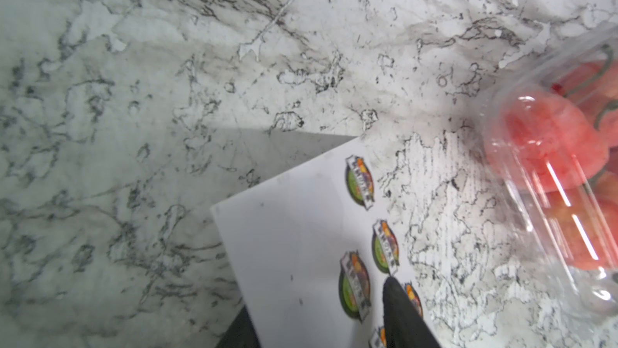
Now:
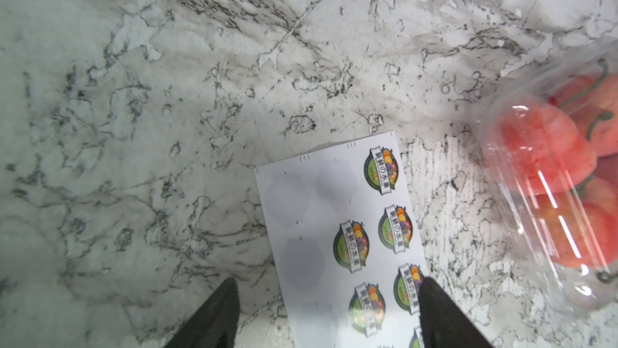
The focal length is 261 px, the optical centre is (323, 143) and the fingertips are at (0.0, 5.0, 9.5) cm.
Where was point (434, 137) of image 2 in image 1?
[432, 134]
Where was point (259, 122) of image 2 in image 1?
[241, 120]
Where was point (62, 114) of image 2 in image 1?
[7, 114]
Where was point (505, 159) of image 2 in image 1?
[511, 154]
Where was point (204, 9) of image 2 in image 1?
out of view
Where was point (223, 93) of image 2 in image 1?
[198, 88]
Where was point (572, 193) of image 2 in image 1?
[586, 189]
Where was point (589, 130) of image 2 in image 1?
[596, 121]
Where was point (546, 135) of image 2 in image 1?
[555, 127]
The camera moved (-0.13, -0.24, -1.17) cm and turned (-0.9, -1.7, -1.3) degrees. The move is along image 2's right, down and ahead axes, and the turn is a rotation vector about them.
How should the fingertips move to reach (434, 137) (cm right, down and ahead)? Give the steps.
Match in image 1: (432, 134)
Lens distortion: small
With the camera's turn undone = (432, 134) rotated by (0.9, 1.7, 1.3) degrees = (442, 132)
Disparity in x = 442 - 434 = 8 px, too small to triangulate
Depth ≈ 13.9 cm
Right of the camera = (x - centre x) × depth / focal length = (434 - 323) × 13.9 / 261 = 5.9 cm
Down from the camera = (y - centre y) × depth / focal length = (137 - 143) × 13.9 / 261 = -0.3 cm
From the fingertips = (right, down, depth) - fingertips = (5.9, -0.3, 13.9) - (0.0, 5.0, 9.5) = (5.9, -5.3, 4.4) cm
Is that point where the fingertips would close? no
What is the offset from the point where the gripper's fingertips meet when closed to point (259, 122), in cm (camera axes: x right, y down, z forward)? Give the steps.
Match in image 1: (241, 120)
Lens distortion: small
With the camera's turn undone = (241, 120) rotated by (0.9, 1.7, 1.3) degrees = (250, 114)
Disparity in x = 250 - 259 = -9 px, too small to triangulate
Depth ≈ 12.1 cm
Right of the camera = (x - centre x) × depth / focal length = (259 - 323) × 12.1 / 261 = -3.0 cm
Down from the camera = (y - centre y) × depth / focal length = (122 - 143) × 12.1 / 261 = -1.0 cm
From the fingertips = (right, down, depth) - fingertips = (-3.0, -1.0, 12.1) - (0.0, 5.0, 9.5) = (-3.0, -6.0, 2.6) cm
Is that point where the fingertips would close? no
